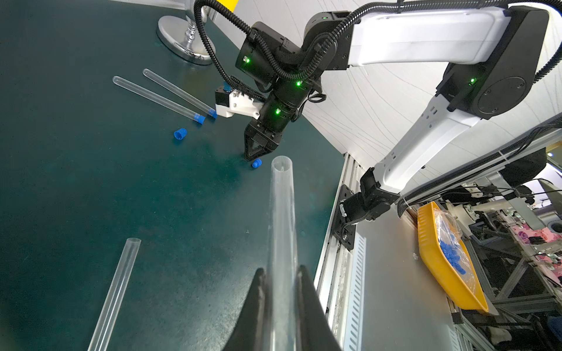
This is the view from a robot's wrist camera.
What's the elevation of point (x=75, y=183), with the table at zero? 0.0 centimeters.
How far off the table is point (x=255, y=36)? 21.6 centimeters.
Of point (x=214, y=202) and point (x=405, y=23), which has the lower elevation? Point (x=214, y=202).
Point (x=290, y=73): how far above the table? 20.9 centimeters.
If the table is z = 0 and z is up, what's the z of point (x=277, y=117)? 14.2 centimeters.
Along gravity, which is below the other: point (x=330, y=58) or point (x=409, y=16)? Point (x=330, y=58).
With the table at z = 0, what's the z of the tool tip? 22.0 centimeters.
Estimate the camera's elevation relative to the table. 30.7 centimeters.
